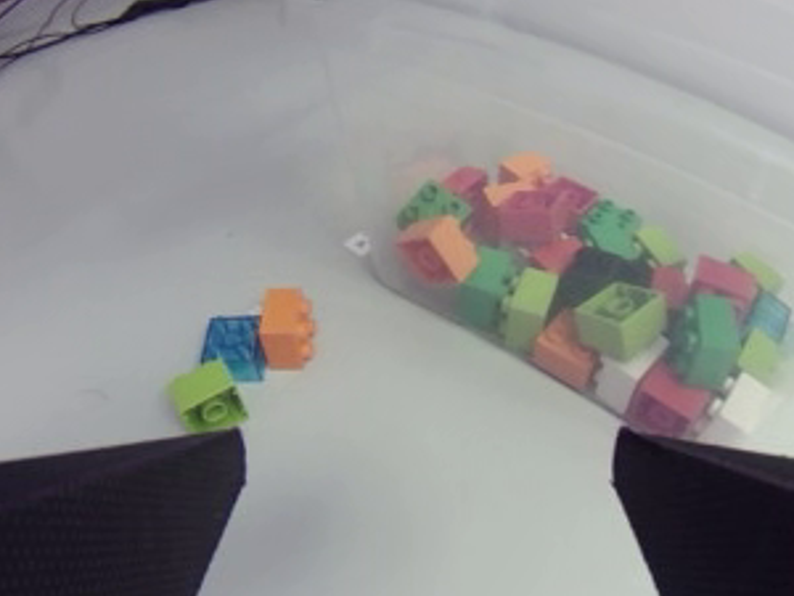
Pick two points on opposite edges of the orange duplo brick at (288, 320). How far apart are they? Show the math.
Physical size: about 4.0 cm
Edge pixels: (288, 290), (288, 366)
Size in the image = 366 - 290 = 76 px
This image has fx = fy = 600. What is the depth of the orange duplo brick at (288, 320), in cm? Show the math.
Distance = focal length * physical size / size in the image = 600 * 4.0 / 76 = 31.6 cm
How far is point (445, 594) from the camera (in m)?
0.233
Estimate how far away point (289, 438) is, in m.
0.287
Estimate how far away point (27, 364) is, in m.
0.316
